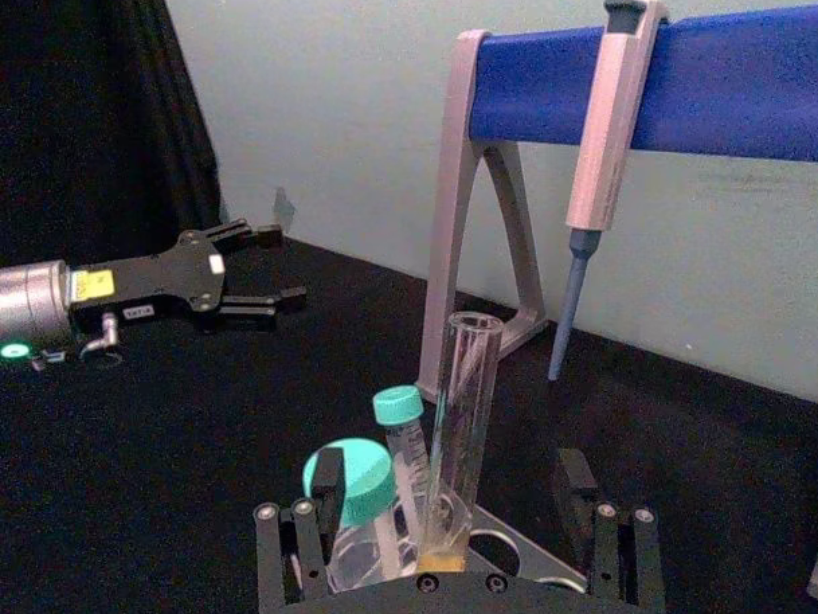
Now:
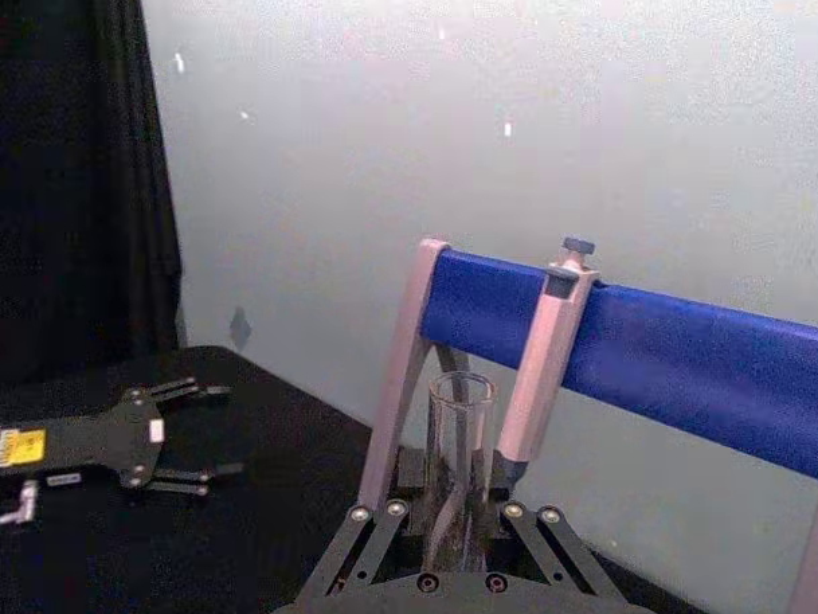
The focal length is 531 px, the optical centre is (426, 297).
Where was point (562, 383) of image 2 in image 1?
[631, 141]
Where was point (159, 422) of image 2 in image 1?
[217, 257]
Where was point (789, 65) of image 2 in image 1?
out of view
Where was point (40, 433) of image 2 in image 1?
[108, 272]
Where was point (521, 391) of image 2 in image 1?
[589, 151]
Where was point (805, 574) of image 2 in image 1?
out of view
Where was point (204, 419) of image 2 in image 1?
[262, 290]
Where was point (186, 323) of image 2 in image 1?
[229, 217]
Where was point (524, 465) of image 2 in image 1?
[597, 236]
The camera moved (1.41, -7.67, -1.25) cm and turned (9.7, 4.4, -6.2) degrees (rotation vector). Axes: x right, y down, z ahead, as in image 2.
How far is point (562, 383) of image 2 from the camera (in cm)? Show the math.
Same point in image 1: (631, 141)
Lens distortion: small
Corrected for the turn = (631, 141) rotated by (-9.7, -4.4, 6.2) degrees = (590, 257)
Disparity in y = 257 - 383 = -126 px
Pixels from centre = 257 - 297 = -40 px
Depth = (focal length * move down - pixels from centre * move ahead) / disparity = (531 * (-7.67) - (-40) * (-1.25)) / (-126) = (-4072.77 - 50) / (-126) = -4122.77 / (-126) = 32.7 cm
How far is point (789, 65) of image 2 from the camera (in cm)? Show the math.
Same point in image 1: out of view, so can't triangulate
Depth ≈ 32.5 cm
